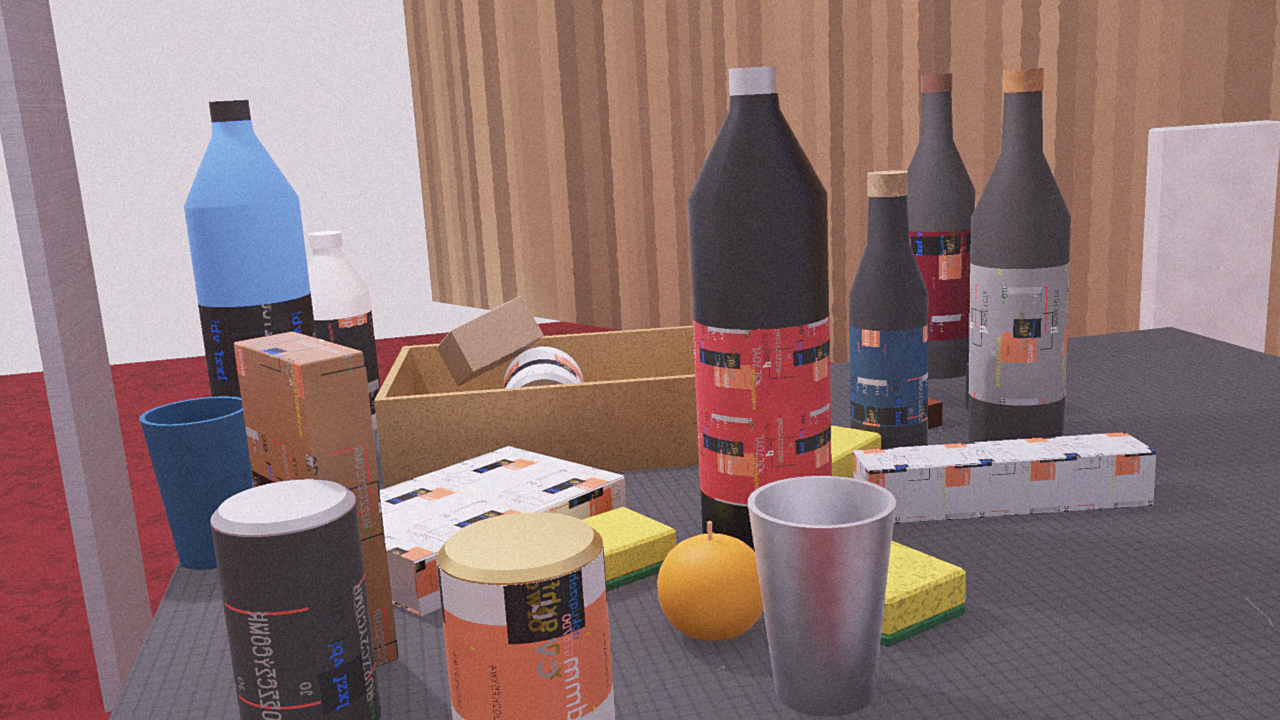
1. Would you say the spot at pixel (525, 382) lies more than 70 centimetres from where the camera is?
Yes.
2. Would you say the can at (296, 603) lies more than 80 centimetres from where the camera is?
No.
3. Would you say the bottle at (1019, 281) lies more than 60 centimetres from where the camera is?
Yes.
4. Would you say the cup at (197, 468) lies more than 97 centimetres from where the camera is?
No.
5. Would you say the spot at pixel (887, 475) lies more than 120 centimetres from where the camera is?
No.
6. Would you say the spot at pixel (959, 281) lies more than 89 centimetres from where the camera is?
Yes.
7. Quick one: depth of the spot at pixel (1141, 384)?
109 centimetres from the camera.
